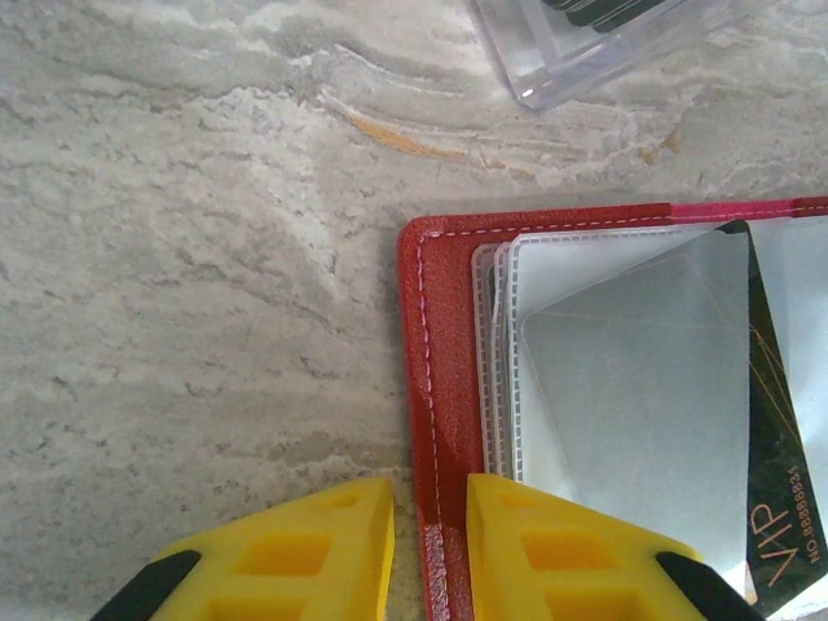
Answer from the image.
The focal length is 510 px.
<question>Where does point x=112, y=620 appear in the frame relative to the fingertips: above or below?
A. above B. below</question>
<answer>B</answer>
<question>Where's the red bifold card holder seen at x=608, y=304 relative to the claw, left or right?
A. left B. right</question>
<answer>B</answer>
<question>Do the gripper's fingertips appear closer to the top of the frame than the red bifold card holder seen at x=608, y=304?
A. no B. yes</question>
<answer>A</answer>
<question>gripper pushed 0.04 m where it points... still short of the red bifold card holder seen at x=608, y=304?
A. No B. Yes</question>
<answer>A</answer>
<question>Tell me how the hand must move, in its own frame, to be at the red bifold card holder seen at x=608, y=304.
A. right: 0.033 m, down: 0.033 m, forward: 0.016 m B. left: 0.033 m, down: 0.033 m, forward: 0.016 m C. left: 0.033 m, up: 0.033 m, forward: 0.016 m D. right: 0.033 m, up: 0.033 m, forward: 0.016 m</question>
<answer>D</answer>
